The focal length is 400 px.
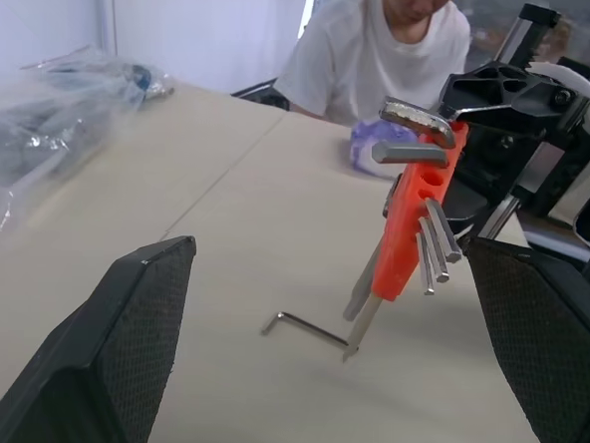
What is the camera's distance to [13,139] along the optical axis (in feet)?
1.34

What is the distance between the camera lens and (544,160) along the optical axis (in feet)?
0.51

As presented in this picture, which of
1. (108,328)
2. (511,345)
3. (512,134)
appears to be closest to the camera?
(108,328)

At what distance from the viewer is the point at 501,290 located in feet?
0.28

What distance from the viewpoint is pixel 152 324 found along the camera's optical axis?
0.246 feet

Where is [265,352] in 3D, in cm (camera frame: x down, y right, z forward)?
(9.5, -2.1, 28.5)

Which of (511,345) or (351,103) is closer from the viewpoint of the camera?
(511,345)

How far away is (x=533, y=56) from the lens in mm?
158

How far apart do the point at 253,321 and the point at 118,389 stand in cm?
25.0

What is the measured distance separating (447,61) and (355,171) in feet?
1.75

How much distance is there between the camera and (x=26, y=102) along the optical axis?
0.45 meters

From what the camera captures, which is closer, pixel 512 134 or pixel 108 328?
pixel 108 328

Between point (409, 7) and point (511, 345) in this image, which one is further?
point (409, 7)

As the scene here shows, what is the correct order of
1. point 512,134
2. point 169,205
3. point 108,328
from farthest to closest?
point 169,205 > point 512,134 > point 108,328

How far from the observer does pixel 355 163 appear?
1.878ft

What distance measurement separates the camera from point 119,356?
0.204ft

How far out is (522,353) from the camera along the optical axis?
7.8 cm

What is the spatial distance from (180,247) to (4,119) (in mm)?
448

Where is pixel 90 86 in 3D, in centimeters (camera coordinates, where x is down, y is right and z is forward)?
(-19.4, -29.4, 55.7)

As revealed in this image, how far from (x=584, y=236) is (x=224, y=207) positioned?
0.34 meters

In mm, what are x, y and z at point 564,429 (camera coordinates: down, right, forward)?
(35, 45, 66)

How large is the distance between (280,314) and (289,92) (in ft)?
2.47

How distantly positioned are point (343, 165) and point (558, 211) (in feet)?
1.36
